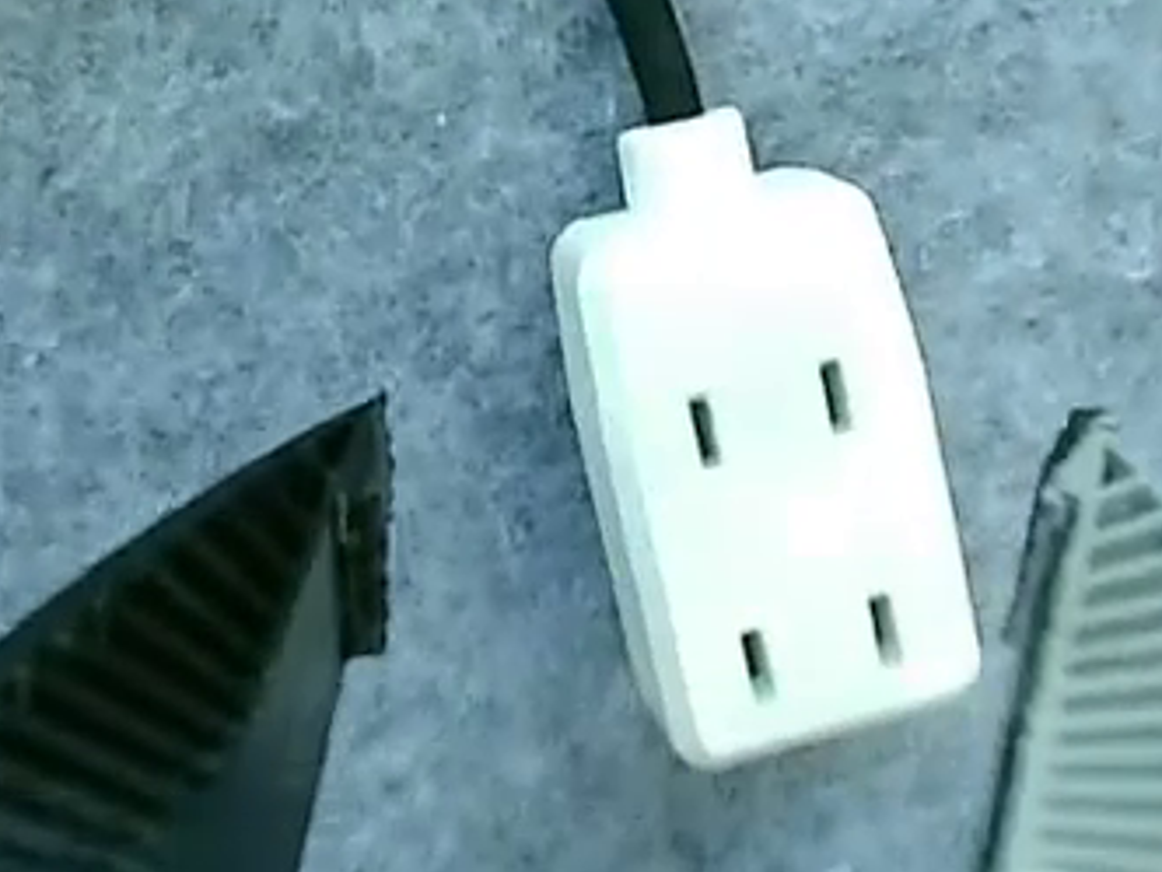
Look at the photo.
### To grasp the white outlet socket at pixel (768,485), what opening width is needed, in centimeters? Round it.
3

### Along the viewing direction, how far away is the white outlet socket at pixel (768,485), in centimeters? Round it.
14

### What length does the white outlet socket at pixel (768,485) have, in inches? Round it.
2

